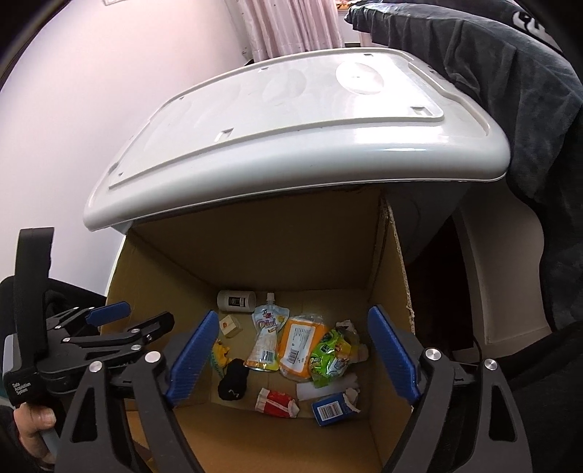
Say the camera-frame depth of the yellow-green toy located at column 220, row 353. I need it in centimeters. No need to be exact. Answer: 43 cm
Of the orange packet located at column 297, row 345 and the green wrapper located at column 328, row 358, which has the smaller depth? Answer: The green wrapper
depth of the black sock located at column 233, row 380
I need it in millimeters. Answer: 387 mm
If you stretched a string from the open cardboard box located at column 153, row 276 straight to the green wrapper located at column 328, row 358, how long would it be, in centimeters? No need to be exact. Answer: 33 cm
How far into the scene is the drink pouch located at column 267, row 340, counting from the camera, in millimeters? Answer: 411 mm
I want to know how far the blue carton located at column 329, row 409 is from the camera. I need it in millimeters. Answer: 314 mm
